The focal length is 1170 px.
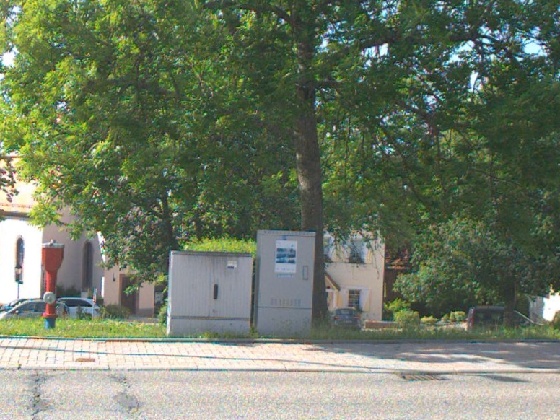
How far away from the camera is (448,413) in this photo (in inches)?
415

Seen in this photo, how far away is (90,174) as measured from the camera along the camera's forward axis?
16246mm

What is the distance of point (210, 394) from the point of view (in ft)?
37.0

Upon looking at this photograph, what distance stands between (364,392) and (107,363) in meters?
3.10

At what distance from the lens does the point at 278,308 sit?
16074 mm

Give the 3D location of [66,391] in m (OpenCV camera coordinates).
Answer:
(-2.08, 1.68, 11.18)

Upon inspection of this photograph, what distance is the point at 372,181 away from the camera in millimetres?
21146

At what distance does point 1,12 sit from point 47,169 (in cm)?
252

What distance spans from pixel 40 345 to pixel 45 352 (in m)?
0.63

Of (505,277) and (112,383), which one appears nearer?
(112,383)

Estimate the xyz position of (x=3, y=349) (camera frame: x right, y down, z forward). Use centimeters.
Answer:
(-339, 163, 1399)

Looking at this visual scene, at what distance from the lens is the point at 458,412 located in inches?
418

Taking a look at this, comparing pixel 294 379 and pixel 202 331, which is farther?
pixel 202 331

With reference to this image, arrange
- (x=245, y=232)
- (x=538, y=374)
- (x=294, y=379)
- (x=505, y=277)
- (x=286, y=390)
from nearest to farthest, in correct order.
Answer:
(x=286, y=390), (x=294, y=379), (x=538, y=374), (x=245, y=232), (x=505, y=277)

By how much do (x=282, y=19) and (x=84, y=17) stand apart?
10.5 ft

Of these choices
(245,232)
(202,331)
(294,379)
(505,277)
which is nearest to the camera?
(294,379)

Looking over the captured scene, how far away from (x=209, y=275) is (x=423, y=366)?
3.45 meters

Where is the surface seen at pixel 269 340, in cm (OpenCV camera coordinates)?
(-14, 165, 1549)

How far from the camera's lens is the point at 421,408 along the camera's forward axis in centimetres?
1079

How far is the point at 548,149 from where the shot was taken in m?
17.8

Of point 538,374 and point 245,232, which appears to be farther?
point 245,232

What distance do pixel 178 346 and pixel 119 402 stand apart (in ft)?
13.7

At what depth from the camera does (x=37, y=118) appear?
18.9 meters
